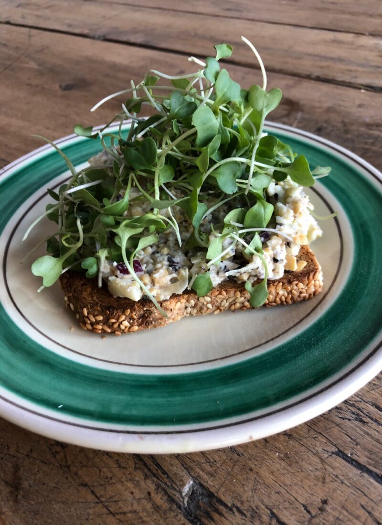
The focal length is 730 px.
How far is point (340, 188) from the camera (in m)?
0.357
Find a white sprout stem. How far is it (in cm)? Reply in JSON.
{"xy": [254, 154], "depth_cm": 30.4}
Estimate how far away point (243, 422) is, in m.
0.256
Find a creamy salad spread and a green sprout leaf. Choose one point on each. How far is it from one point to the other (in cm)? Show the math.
Creamy salad spread: at (235, 262), depth ~ 31.0 cm
Green sprout leaf: at (205, 125), depth ~ 29.3 cm
Offset across the image ~ 5.6 cm
Depth offset = 31.0 - 29.3 = 1.7 cm
Total distance = sqrt(offset across the image**2 + depth offset**2) = sqrt(5.6**2 + 1.7**2) = 5.9 cm
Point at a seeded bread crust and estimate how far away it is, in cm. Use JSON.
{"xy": [182, 304], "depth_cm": 31.1}
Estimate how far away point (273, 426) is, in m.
0.253
